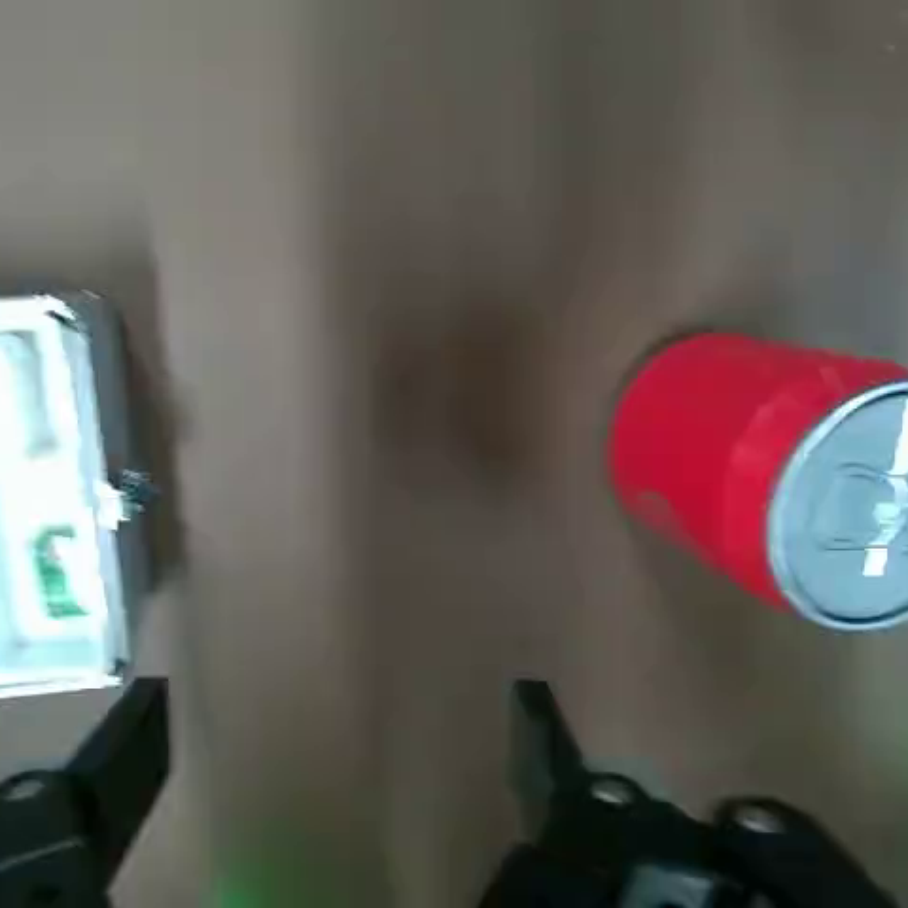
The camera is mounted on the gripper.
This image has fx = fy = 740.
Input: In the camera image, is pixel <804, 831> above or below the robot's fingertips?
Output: In the camera image, pixel <804, 831> is below the robot's fingertips.
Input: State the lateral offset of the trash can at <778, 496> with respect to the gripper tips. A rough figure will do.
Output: Estimate: 25 cm right.
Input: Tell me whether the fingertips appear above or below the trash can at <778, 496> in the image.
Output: In the image, the fingertips are below the trash can at <778, 496>.
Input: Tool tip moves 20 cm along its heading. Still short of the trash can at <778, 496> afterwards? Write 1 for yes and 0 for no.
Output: 1
